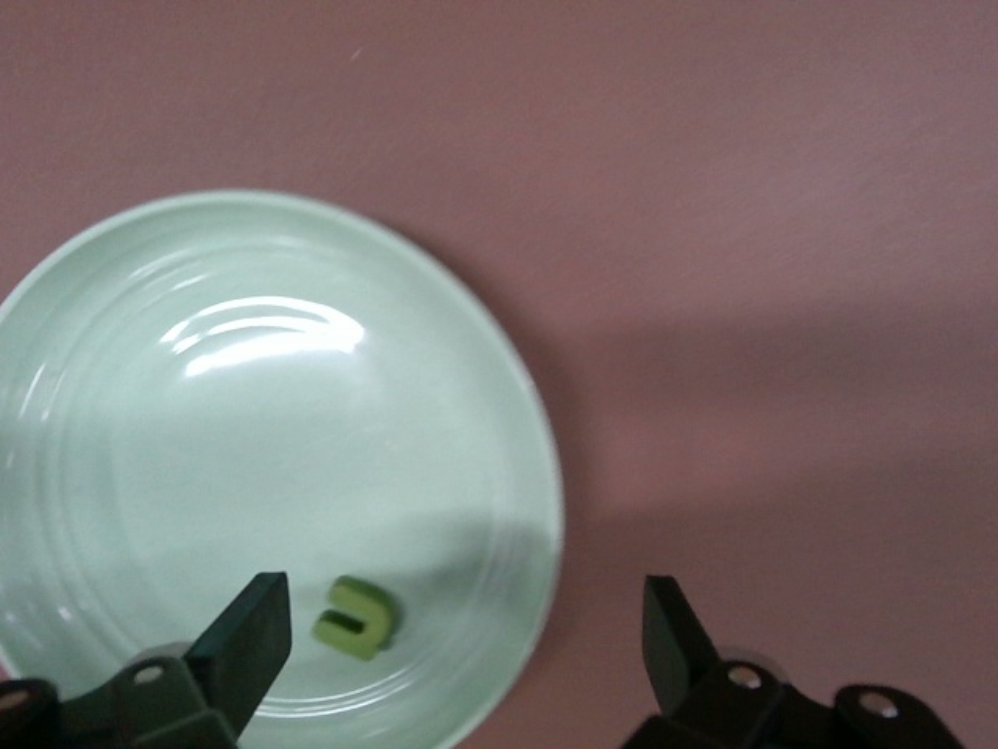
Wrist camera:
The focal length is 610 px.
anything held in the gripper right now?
No, nothing between the jaws.
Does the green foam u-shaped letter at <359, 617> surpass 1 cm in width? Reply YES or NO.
YES
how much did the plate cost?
Can't tell from a photo.
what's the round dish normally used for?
It's normally used for serving or eating food.
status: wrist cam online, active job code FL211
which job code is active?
The active job code is FL211.
